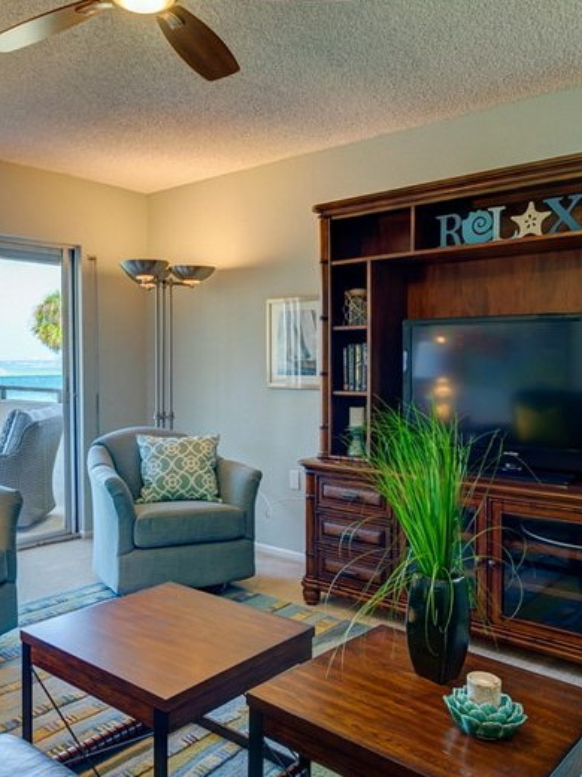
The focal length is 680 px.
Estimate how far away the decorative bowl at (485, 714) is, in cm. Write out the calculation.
Edge pixels: (445, 704), (527, 717)
True size ≈ 18.1 cm
Size in the image = √((527 - 445)² + (717 - 704)²) = 83 px
Depth = focal length × true size / size in the image = 680 × 18.1 / 83 = 148.3 cm
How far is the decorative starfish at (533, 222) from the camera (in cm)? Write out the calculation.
Edge pixels: (510, 216), (549, 216)
True size ≈ 18.2 cm
Size in the image = 549 - 510 = 39 px
Depth = focal length × true size / size in the image = 680 × 18.2 / 39 = 317.3 cm
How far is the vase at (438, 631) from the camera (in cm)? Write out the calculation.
Edge pixels: (439, 580), (439, 685)
True size ≈ 26.1 cm
Size in the image = 685 - 580 = 105 px
Depth = focal length × true size / size in the image = 680 × 26.1 / 105 = 169.0 cm
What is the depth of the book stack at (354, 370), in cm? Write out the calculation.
Edge pixels: (355, 343), (355, 392)
True size ≈ 26.8 cm
Size in the image = 392 - 343 = 49 px
Depth = focal length × true size / size in the image = 680 × 26.8 / 49 = 371.9 cm
